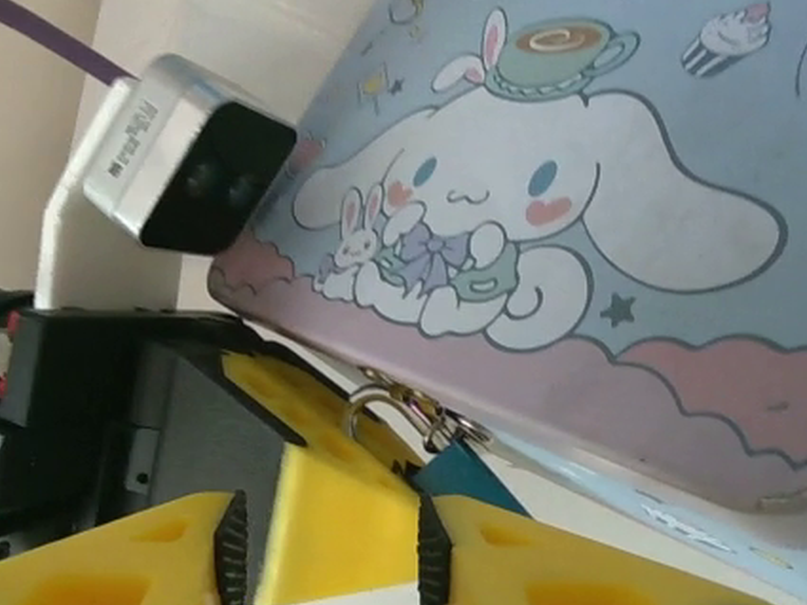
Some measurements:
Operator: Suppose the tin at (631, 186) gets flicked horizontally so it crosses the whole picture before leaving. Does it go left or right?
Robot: left
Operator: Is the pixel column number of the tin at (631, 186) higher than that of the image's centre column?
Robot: yes
